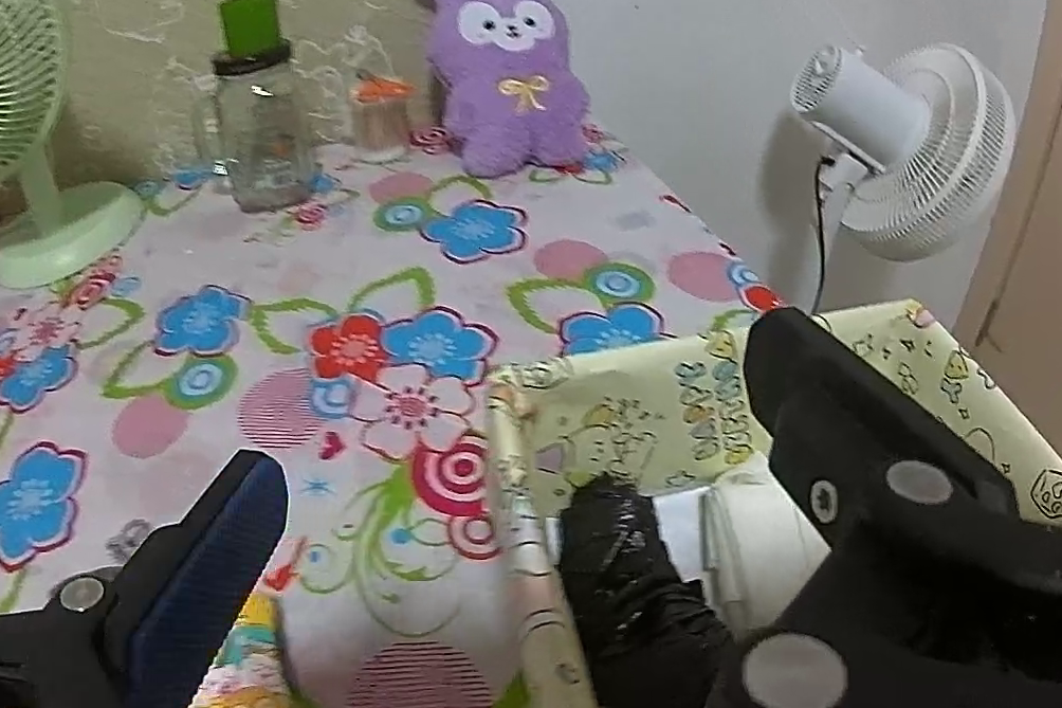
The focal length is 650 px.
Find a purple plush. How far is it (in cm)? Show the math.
Position in the image: (510, 72)
Endpoints: (436, 80), (569, 61)
Size in the image = √((569 - 436)² + (80 - 61)²) = 134 px
True size ≈ 12.8 cm
Depth = focal length × true size / size in the image = 650 × 12.8 / 134 = 62.1 cm
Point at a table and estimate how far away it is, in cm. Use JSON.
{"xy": [441, 273], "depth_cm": 46.3}
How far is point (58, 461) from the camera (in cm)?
29.7
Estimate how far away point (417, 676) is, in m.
0.223
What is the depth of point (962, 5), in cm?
85.0
